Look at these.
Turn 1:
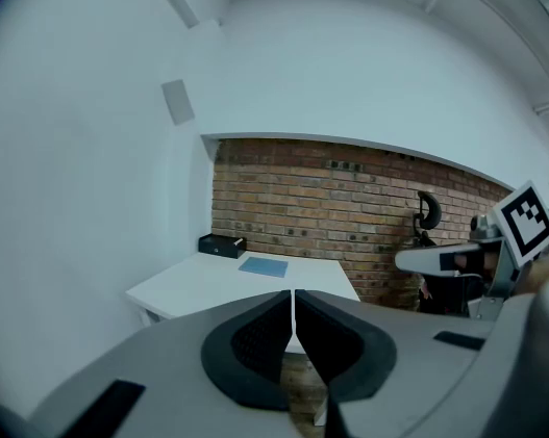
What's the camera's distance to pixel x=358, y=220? Approx. 83.8 cm.
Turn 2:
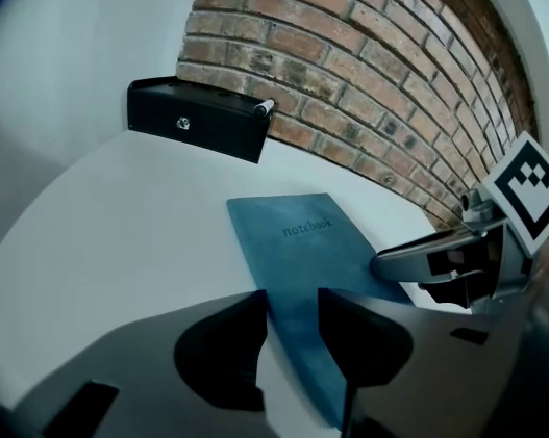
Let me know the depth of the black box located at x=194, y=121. Approx. 19.5 cm.
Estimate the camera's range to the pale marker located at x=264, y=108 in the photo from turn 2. Approx. 17.8 cm.
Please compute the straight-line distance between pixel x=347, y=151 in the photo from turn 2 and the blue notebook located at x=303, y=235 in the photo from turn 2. Approx. 31.5 cm.
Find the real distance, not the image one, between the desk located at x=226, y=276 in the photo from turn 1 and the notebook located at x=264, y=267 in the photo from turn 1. Approx. 18.6 cm.
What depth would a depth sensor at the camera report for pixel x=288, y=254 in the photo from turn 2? Approx. 13.1 cm.
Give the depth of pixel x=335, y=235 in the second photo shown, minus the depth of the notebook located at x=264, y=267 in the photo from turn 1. -60.1 cm.
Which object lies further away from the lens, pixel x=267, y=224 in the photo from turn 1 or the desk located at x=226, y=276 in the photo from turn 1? Pixel x=267, y=224 in the photo from turn 1.
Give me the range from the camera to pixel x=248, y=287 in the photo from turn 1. Approx. 57.4 cm.
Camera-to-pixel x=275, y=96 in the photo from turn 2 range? Approx. 27.8 cm.
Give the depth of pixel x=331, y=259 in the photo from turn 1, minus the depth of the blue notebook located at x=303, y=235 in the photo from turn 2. 74.6 cm.
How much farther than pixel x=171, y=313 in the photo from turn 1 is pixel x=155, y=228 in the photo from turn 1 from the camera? Approx. 34.3 cm.
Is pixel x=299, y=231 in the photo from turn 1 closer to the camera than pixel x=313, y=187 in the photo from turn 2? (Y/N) N.
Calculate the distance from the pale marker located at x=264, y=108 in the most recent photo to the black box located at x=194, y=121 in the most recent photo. Approx. 10.4 cm.
